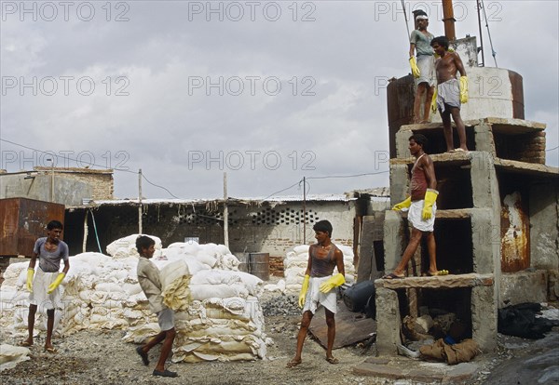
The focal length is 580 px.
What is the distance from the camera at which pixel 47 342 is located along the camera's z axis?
24.3 ft

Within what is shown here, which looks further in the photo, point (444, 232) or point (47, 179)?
point (47, 179)

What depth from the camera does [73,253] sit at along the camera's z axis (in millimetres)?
20625

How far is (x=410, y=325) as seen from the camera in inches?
277

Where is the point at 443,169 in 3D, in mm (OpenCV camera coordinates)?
(2305, -320, 8070)

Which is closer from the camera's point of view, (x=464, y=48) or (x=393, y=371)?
(x=393, y=371)

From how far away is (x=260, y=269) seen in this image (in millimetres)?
17844

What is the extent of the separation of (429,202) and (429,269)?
0.89m

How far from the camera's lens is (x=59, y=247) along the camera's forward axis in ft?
24.9

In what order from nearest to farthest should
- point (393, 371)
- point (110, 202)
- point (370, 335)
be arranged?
point (393, 371) < point (370, 335) < point (110, 202)

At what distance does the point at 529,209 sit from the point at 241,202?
10.8m

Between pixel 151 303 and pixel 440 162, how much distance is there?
12.7ft

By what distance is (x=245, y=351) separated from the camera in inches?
264

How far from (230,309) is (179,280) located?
2.64 feet

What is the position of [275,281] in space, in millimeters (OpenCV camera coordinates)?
(-128, 2724, 17625)

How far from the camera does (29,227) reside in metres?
14.9

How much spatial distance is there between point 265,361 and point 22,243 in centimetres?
1008

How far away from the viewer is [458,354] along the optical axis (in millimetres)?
6125

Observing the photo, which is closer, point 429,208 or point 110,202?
point 429,208

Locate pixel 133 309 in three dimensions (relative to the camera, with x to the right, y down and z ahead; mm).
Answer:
(-1995, 1599, 7875)

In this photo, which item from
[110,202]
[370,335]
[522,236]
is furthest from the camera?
[110,202]

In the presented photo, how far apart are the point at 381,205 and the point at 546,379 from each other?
15.1m

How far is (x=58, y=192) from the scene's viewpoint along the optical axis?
68.7 ft
